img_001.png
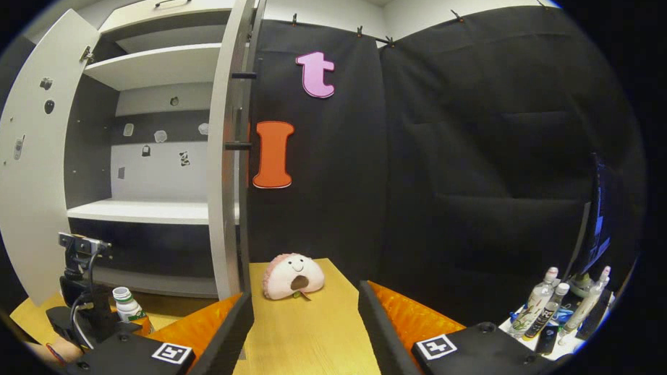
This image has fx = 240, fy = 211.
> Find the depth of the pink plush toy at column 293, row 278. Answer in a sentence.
In camera coordinates, the pink plush toy at column 293, row 278 has a depth of 0.69 metres.
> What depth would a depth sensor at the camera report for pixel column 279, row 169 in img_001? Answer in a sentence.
The estimated depth of pixel column 279, row 169 in img_001 from the camera is 0.95 metres.
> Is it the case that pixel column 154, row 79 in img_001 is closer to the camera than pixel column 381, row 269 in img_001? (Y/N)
Y
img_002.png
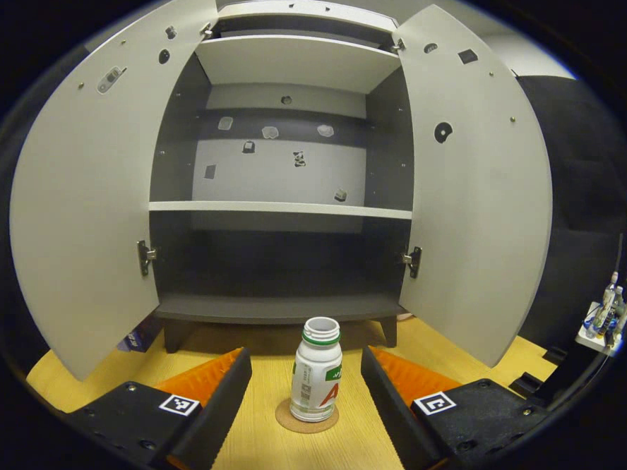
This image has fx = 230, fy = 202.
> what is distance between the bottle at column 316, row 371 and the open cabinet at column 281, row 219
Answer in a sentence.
A string stretched from the bottle at column 316, row 371 to the open cabinet at column 281, row 219 would measure 0.46 metres.
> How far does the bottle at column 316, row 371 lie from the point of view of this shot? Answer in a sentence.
The z-distance from the camera to the bottle at column 316, row 371 is 0.19 metres.
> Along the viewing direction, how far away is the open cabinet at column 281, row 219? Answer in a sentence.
The estimated depth of the open cabinet at column 281, row 219 from the camera is 0.59 metres.
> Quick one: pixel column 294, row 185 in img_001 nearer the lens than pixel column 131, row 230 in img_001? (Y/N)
N
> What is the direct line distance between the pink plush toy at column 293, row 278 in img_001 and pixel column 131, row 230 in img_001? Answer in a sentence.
The pink plush toy at column 293, row 278 in img_001 and pixel column 131, row 230 in img_001 sit about 0.66 metres from each other.
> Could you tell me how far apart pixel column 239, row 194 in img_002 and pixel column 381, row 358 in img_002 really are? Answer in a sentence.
distance from pixel column 239, row 194 in img_002 to pixel column 381, row 358 in img_002 is roughly 0.57 metres
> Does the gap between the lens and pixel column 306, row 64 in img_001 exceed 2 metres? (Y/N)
N
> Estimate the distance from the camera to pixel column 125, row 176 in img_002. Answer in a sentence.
The z-distance from the camera to pixel column 125, row 176 in img_002 is 0.21 metres.
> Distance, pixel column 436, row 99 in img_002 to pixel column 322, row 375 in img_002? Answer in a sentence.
The vector from pixel column 436, row 99 in img_002 to pixel column 322, row 375 in img_002 has a length of 0.48 metres.
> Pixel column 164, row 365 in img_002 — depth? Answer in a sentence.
The distance from the camera to pixel column 164, row 365 in img_002 is 0.28 metres.
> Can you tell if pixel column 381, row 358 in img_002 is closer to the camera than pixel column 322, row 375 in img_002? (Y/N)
Y
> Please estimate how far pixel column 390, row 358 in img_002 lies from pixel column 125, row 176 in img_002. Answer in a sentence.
Pixel column 390, row 358 in img_002 and pixel column 125, row 176 in img_002 are 0.36 metres apart.
